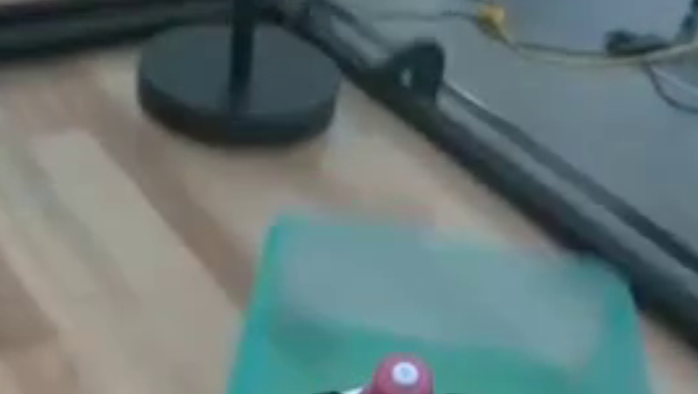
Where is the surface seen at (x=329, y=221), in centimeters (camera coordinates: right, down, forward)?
(-1.1, 1.4, 44.1)

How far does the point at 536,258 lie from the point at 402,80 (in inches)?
11.07

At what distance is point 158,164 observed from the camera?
574mm

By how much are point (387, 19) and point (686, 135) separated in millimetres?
1034

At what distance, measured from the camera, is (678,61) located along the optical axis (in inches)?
122.97

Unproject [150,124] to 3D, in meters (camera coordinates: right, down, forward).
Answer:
(-0.143, -0.051, 0.613)

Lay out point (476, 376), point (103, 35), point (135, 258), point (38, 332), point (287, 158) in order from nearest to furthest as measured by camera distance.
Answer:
point (38, 332) → point (476, 376) → point (135, 258) → point (287, 158) → point (103, 35)

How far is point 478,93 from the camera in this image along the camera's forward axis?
8.801 ft

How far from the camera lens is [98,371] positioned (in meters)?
0.416

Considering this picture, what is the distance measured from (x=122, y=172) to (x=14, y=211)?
78mm

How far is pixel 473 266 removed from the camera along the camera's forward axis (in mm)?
453

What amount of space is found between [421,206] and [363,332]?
14.0 cm

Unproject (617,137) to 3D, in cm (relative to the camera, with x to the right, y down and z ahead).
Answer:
(79.4, -16.9, 259.0)

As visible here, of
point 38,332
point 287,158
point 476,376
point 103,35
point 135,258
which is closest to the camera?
point 38,332

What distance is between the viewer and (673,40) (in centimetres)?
320.7

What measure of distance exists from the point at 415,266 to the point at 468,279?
0.099 ft

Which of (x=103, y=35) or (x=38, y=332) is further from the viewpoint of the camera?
(x=103, y=35)

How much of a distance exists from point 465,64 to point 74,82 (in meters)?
2.281

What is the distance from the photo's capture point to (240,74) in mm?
636

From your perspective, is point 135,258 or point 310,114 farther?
point 310,114

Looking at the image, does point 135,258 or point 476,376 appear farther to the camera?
point 135,258

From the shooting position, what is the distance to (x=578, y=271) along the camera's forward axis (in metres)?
0.445

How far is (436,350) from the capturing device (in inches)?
18.57
